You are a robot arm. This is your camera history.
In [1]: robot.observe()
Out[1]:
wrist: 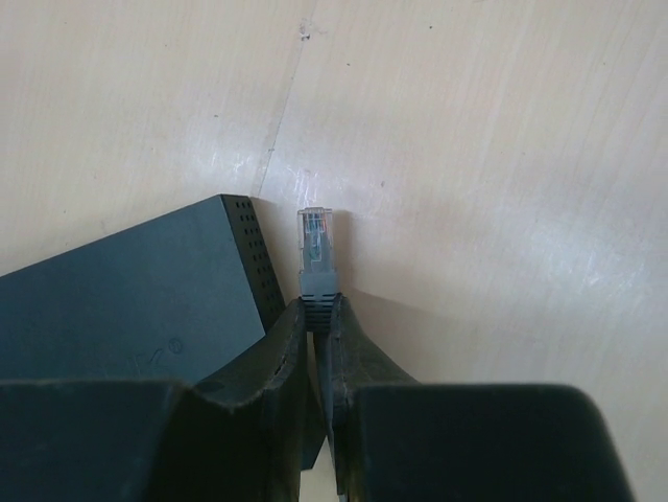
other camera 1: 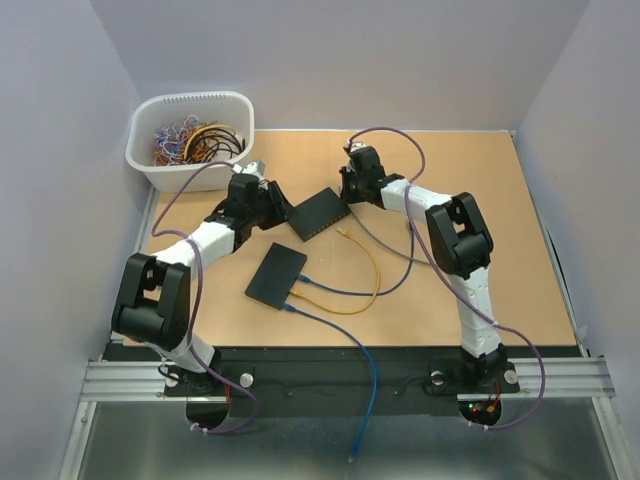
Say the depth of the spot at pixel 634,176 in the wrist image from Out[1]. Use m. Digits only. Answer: 0.135
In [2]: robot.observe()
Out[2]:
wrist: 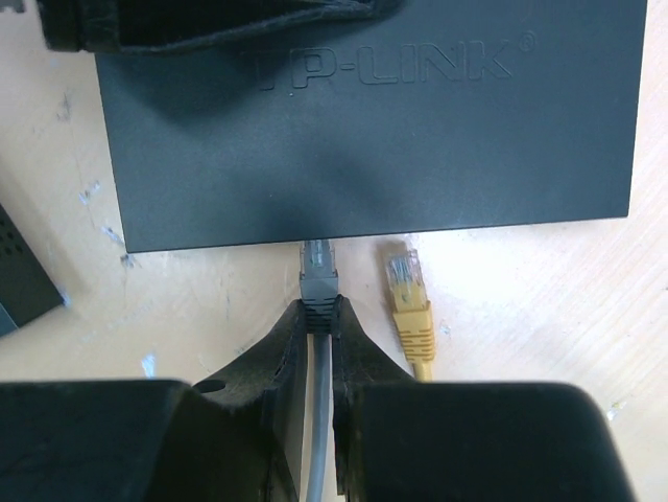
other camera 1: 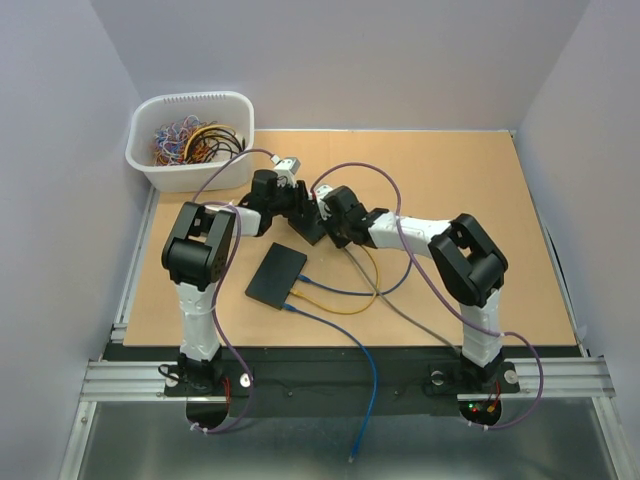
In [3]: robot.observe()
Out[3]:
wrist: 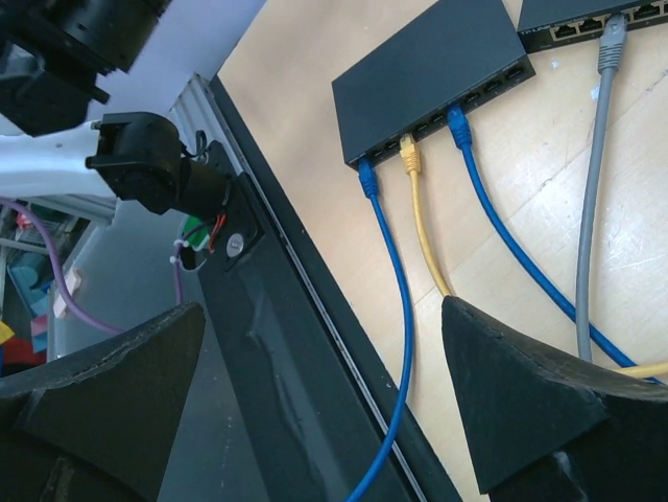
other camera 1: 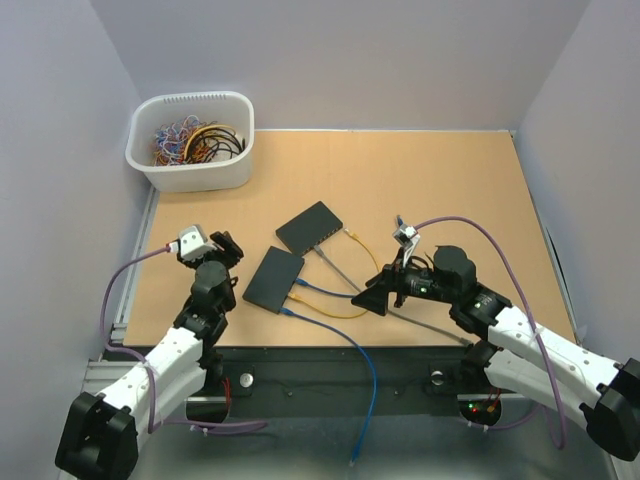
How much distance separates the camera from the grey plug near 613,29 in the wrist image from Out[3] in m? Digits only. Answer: 0.246
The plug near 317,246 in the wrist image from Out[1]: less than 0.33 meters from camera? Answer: Yes
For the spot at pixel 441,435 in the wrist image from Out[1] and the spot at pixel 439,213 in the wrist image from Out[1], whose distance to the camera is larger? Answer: spot at pixel 439,213 in the wrist image from Out[1]
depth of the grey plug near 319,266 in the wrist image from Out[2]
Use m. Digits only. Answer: 0.140
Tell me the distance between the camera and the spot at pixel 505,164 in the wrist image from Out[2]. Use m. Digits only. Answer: 0.130
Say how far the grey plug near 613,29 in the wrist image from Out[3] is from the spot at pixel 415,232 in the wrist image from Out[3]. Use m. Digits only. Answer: 0.175
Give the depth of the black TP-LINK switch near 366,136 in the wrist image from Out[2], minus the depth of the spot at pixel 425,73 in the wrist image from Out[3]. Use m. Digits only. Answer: -0.199
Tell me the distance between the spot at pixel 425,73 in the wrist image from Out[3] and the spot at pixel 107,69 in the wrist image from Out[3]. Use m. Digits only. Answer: 0.241
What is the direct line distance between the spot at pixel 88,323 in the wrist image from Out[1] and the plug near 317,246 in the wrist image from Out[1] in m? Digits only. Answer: 0.091
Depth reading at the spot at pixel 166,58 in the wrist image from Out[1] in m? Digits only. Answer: 0.163
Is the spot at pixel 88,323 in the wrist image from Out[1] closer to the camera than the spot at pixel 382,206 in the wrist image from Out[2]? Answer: No
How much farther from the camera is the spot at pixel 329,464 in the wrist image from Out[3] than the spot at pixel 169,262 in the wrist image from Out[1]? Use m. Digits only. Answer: 0.172
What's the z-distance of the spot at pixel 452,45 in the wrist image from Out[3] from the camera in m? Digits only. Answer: 0.314
